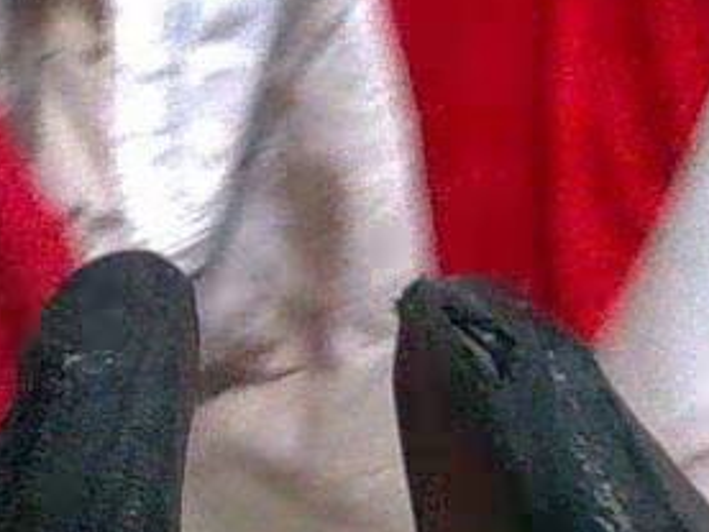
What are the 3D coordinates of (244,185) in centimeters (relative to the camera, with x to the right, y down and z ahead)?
(-4.8, -3.4, 43.9)

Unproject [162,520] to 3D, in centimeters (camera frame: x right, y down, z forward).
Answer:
(-1.3, 1.7, 6.7)

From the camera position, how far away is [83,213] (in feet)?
1.278

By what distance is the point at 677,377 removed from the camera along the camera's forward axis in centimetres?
41.1

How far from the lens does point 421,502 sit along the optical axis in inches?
3.69

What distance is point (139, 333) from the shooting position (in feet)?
0.257

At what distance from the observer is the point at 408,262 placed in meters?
0.442

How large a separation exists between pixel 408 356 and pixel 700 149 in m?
0.333

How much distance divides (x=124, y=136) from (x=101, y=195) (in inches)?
0.96

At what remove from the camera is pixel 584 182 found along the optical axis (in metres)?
0.654

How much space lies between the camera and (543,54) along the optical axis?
629 mm

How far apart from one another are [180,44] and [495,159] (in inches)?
12.93

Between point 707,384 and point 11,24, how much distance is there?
0.308 m

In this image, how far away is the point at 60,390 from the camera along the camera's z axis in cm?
7.0

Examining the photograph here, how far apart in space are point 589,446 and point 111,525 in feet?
0.103

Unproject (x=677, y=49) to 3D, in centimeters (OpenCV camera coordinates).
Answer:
(17.8, -12.1, 60.4)

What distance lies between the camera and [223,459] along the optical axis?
0.568m
